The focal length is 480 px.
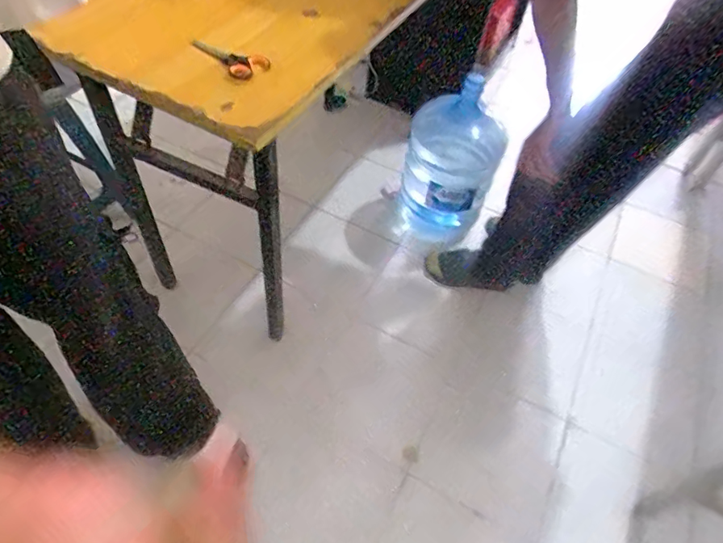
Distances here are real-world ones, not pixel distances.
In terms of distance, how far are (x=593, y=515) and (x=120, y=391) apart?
1.077 metres

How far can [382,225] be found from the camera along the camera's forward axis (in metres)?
1.524

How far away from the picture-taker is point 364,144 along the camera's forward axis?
1777mm

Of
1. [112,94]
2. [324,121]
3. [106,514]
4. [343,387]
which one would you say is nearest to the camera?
[112,94]

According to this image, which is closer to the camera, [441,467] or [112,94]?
[112,94]

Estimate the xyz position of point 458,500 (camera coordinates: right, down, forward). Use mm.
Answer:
(222, 521, 1105)

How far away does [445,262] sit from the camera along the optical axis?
148.5 cm

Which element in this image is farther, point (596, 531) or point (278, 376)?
point (278, 376)

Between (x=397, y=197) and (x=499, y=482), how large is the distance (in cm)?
82.3

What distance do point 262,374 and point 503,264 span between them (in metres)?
0.758

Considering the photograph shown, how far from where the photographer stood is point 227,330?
54.03 inches

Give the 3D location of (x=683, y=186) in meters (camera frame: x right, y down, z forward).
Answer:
(1.140, -0.301, 1.714)

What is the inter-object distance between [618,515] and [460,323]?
559 mm

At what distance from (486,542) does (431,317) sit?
1.808ft

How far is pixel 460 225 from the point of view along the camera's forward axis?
56.23 inches

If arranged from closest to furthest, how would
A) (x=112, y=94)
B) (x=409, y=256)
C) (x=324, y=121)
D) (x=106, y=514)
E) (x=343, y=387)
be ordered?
(x=112, y=94) < (x=106, y=514) < (x=343, y=387) < (x=409, y=256) < (x=324, y=121)

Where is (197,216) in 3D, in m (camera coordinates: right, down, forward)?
(-0.473, -0.159, 1.395)

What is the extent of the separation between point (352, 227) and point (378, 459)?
2.410 ft

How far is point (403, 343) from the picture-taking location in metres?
1.305

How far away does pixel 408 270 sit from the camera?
147.4 centimetres

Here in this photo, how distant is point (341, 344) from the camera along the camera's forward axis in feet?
4.479

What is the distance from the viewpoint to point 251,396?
131.3 centimetres

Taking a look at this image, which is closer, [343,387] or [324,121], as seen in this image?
[343,387]
